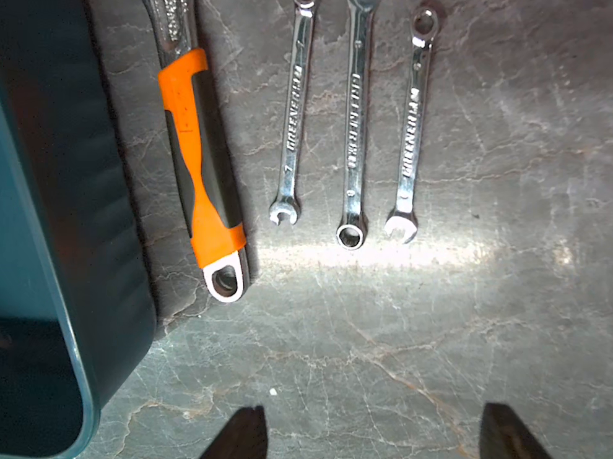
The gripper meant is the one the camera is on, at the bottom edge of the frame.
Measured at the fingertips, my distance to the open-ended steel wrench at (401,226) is 116 mm.
